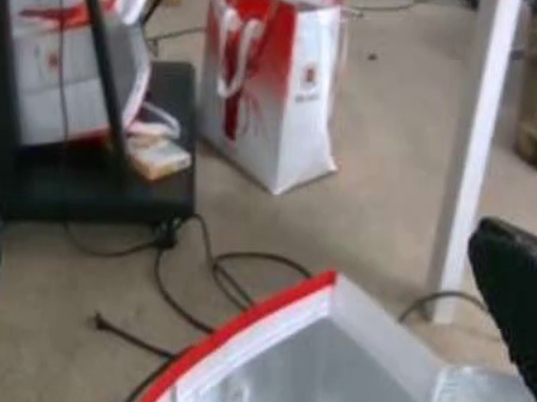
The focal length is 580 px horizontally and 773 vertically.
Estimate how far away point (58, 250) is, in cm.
101.4
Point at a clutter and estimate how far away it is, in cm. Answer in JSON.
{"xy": [276, 31], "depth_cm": 111.1}
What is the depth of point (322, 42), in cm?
112.9
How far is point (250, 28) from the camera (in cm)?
116.4
